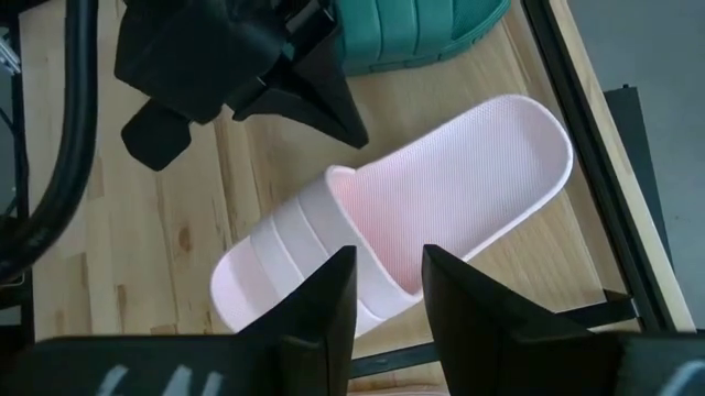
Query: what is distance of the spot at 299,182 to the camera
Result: About 45.1 cm from the camera.
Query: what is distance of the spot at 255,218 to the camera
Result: About 45.6 cm from the camera.
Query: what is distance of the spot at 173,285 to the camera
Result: About 46.6 cm from the camera.
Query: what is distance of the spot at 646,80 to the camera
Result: About 114.7 cm from the camera.
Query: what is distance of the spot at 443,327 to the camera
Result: About 8.8 cm from the camera.
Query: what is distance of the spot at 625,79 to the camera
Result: About 116.3 cm from the camera.
